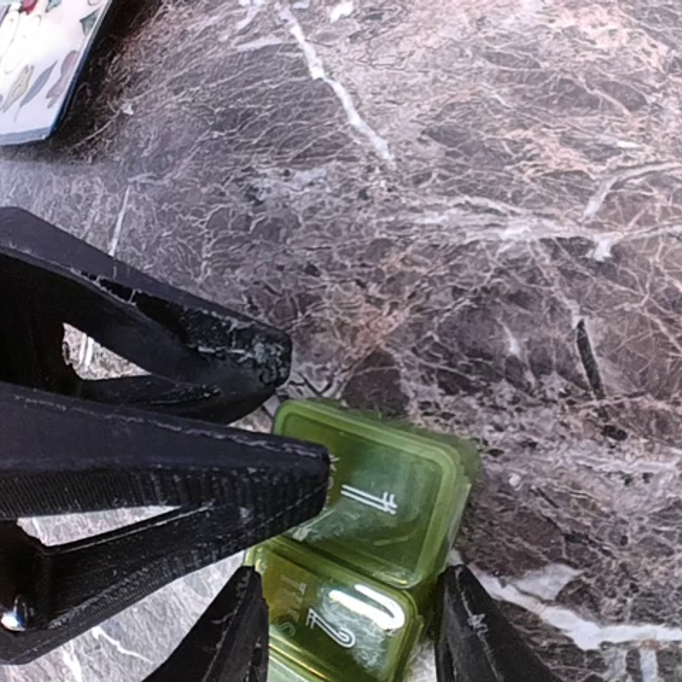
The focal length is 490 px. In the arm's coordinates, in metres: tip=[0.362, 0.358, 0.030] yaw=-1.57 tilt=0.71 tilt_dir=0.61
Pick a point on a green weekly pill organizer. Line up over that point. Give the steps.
Green weekly pill organizer: at (350, 578)
Going straight down, the gripper lands at: (352, 589)
Gap right in the image ≈ 0.003 m
Gap up in the image ≈ 0.006 m
Image right, in the arm's axes = (cos(yaw), sin(yaw)) = (cos(-1.57), sin(-1.57)) = (0.001, -1.000)
Image up, in the arm's axes = (-sin(yaw), cos(yaw)) = (1.000, 0.001)
Move = gap right · image right + gap up · image up = 0.003 · (0.001, -1.000) + 0.006 · (1.000, 0.001) = (0.006, -0.003) m
Goal = tip + move = (0.362, 0.358) + (0.006, -0.003) = (0.368, 0.355) m
Distance to move = √(0.006² + (-0.003)²) = 0.007 m
Lined up to begin with (within 0.02 m)? 0.007 < 0.02, so yes
